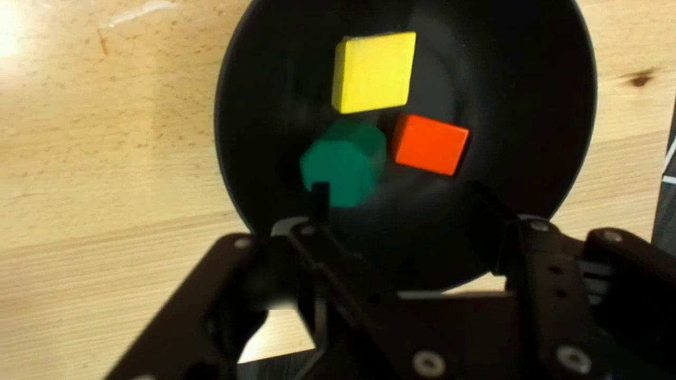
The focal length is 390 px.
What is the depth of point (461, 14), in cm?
20.1
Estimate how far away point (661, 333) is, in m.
0.097
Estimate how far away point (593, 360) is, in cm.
6.7
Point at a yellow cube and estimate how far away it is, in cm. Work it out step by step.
Location: (375, 73)
Edges: (370, 36), (378, 110)
Apparent span = sqrt((378 - 370)**2 + (110 - 36)**2) = 74 px
Real span ~ 3.4 cm
Distance from the camera = focal length * real span / apparent span = 390 * 3.4 / 74 = 17.9 cm
